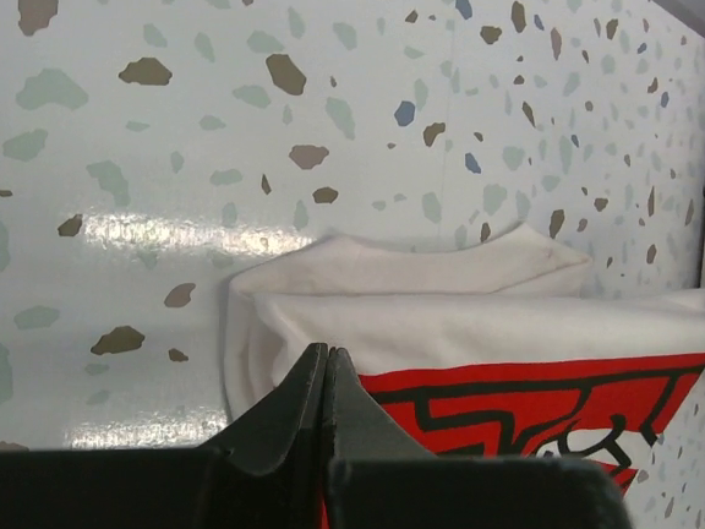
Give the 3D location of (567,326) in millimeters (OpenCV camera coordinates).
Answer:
(99, 29, 218)

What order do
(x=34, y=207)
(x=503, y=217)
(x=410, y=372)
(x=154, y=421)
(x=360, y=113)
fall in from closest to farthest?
(x=34, y=207), (x=154, y=421), (x=410, y=372), (x=360, y=113), (x=503, y=217)

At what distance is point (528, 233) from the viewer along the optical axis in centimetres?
31.3

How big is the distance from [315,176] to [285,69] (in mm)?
51

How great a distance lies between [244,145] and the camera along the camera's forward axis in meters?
0.21

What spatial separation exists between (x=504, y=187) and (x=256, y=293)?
181 millimetres

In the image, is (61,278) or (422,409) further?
(422,409)

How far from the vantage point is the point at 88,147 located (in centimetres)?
18.1

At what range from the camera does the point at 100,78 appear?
0.18m

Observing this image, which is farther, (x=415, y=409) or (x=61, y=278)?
(x=415, y=409)

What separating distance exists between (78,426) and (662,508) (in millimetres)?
512

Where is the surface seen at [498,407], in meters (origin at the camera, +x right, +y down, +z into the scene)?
(0.072, 0.070, 0.232)

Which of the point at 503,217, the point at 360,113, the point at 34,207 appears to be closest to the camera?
the point at 34,207

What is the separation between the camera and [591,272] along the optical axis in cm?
36.4

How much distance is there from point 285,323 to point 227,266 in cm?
3.8

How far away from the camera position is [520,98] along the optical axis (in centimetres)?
31.2

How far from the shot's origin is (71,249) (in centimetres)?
17.8

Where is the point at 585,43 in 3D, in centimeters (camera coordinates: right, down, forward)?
(17.1, -16.1, 34.9)

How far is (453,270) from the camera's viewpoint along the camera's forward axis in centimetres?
27.9

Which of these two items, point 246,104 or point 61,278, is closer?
point 61,278

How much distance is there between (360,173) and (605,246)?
9.23 inches

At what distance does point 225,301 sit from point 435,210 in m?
0.13

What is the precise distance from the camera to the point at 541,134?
325 mm
